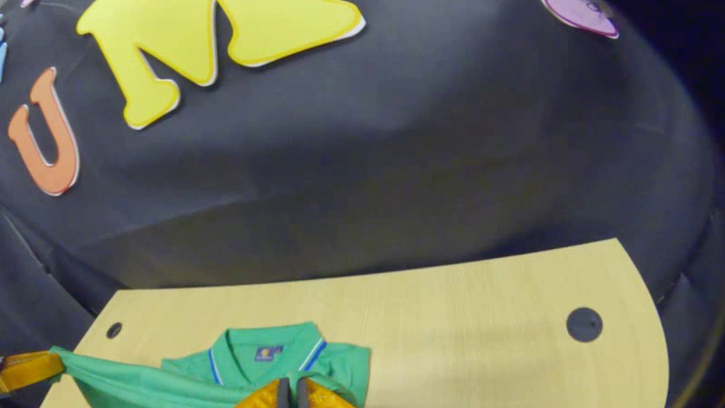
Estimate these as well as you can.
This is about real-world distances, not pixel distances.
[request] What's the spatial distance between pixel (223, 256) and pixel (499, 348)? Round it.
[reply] roughly 0.44 m
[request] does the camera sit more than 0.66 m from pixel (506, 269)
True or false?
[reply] False
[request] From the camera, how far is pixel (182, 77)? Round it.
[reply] Pixel (182, 77) sits about 0.28 m away.
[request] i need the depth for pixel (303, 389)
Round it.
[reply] Somewhere near 0.10 m.
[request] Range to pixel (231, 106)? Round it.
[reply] About 0.30 m.
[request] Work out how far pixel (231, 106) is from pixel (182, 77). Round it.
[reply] 0.08 m or so.
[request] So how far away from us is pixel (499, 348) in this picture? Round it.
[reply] Approximately 0.28 m.
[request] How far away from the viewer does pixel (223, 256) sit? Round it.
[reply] Around 0.44 m.
